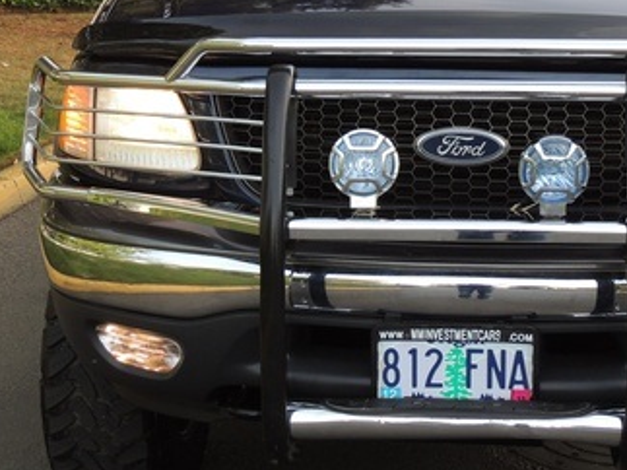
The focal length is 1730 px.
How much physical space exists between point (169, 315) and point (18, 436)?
1.55m

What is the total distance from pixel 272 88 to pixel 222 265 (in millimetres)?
372

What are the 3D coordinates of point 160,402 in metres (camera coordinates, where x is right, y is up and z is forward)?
(-0.33, -0.36, 3.74)

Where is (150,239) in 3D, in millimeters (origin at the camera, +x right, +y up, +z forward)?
(-337, -9, 3614)

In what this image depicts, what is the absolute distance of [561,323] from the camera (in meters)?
3.43

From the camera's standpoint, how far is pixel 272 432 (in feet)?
11.5

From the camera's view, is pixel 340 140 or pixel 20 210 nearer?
pixel 340 140

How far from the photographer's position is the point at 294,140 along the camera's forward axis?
3.47 meters

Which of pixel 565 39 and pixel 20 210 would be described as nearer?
pixel 565 39

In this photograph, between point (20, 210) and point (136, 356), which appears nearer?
point (136, 356)

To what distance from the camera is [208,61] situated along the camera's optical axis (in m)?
3.62

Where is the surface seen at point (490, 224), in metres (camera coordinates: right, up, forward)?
(0.35, 0.02, 3.41)

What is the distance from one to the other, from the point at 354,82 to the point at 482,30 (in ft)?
0.96

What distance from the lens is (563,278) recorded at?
340 centimetres

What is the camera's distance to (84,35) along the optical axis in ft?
12.9

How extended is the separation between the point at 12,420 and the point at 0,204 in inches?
127

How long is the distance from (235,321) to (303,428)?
0.83ft

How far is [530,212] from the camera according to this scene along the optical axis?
350 centimetres

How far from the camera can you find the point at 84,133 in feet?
12.4

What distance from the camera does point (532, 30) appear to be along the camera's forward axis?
138 inches

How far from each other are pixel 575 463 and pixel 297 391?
140cm
